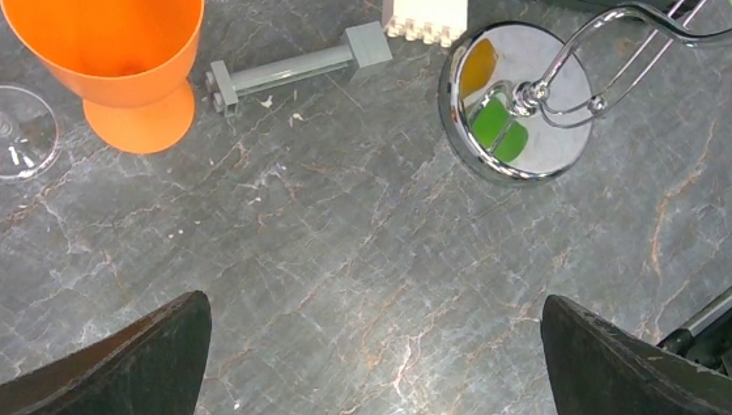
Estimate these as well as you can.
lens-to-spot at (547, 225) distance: 499 mm
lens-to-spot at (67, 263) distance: 388 mm
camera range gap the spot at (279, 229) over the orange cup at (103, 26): 103 mm
